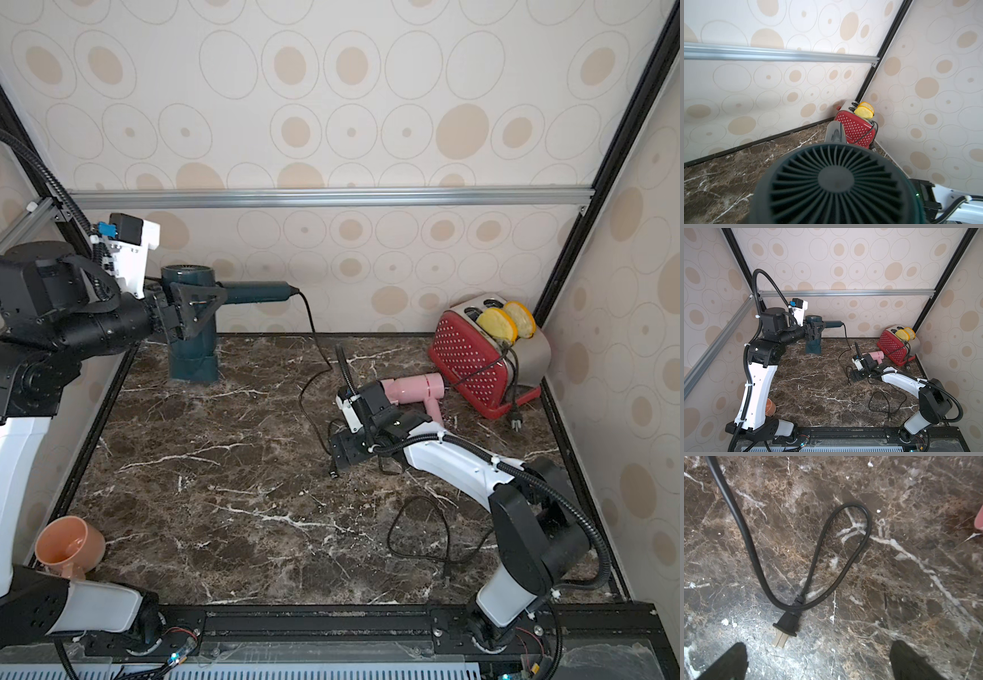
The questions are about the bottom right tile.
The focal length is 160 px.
> Gripper needs to go left or right to reach the plug at (x=786, y=623)?
Left, that's it.
> After going 9 cm forward, am I still short of the plug at (x=786, y=623)? (yes/no)
no
